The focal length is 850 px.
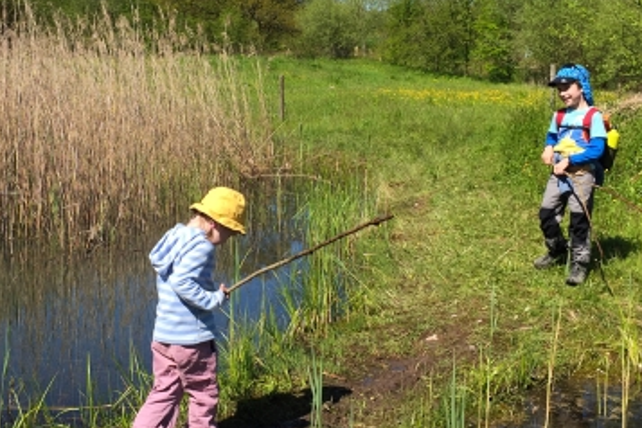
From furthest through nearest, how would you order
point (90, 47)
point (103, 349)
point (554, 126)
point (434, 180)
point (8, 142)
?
point (434, 180) → point (90, 47) → point (8, 142) → point (554, 126) → point (103, 349)

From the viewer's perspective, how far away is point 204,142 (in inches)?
419

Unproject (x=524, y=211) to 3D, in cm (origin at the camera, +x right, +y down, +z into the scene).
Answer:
(212, -3, 916)

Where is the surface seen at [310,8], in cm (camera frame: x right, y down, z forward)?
(-59, -1120, 4598)

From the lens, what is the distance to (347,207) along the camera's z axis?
8027 mm

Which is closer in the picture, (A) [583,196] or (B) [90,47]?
(A) [583,196]

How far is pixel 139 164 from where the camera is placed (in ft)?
29.7

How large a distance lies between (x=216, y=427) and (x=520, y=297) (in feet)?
10.1

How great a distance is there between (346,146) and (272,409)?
413 inches

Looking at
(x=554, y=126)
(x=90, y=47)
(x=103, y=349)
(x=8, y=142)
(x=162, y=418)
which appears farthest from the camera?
(x=90, y=47)

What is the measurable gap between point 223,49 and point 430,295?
6331mm

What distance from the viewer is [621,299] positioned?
20.8ft

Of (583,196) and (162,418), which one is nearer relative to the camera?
(162,418)

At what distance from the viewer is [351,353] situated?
561 cm

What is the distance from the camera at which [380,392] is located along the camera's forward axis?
16.2 ft

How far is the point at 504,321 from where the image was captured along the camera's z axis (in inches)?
238

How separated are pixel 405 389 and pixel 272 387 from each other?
76 cm

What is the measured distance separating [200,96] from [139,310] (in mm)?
4668

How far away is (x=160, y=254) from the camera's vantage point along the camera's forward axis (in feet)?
12.7

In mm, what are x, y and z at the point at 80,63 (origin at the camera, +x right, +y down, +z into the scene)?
(-2625, -1638, 9021)

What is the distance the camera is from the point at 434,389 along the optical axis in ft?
16.0

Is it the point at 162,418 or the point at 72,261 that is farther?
the point at 72,261

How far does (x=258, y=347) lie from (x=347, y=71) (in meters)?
31.0
